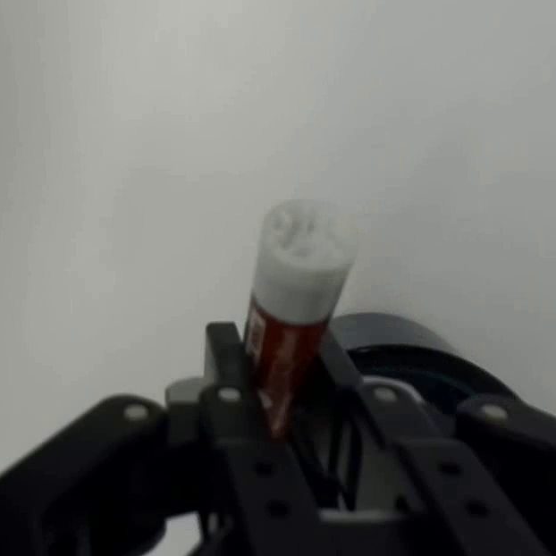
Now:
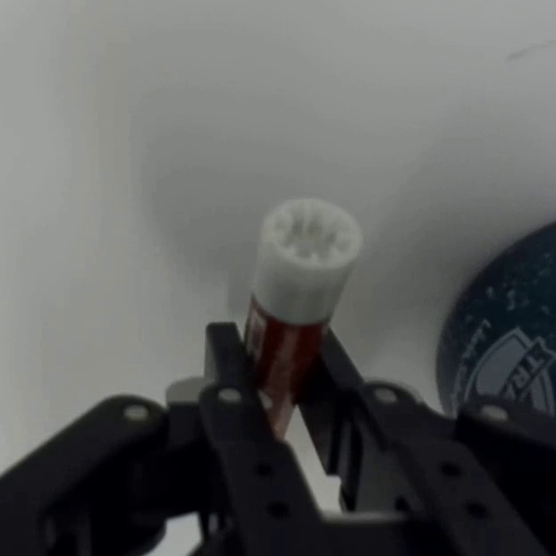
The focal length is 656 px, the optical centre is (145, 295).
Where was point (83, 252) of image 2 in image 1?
[83, 257]
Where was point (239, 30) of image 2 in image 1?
[195, 164]
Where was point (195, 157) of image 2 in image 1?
[157, 222]
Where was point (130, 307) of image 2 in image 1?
[99, 298]
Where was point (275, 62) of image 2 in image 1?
[210, 184]
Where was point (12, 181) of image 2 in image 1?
[59, 206]
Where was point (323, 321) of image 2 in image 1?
on the gripper
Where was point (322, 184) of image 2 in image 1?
[221, 257]
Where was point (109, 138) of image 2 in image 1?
[116, 198]
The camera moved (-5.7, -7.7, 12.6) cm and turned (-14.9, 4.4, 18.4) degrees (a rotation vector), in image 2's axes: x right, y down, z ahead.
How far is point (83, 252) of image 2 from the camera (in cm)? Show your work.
In image 1: (83, 257)
Lens distortion: small
With the camera's turn undone = (83, 257) rotated by (14.9, -4.4, -18.4) degrees = (-9, 113)
Disparity in y = 113 - 252 = -139 px
Pixels from centre = 113 - 295 = -182 px
Depth = (focal length × move down - pixels from centre × move ahead) / disparity = (656 × (-7.7) - (-182) × 12.6) / (-139) = (-5051.2 - (-2293.2)) / (-139) = -2758 / (-139) = 19.8 cm
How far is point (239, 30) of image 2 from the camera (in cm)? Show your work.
In image 1: (195, 164)
Lens distortion: small
With the camera's turn undone = (195, 164) rotated by (14.9, -4.4, -18.4) degrees = (70, -27)
Disparity in x = 70 - 239 = -169 px
Pixels from centre = 70 - 145 = -75 px
Depth = (focal length × move right - pixels from centre × move ahead) / disparity = (656 × (-5.7) - (-75) × 12.6) / (-169) = (-3739.2 - (-945)) / (-169) = -2794.2 / (-169) = 16.5 cm
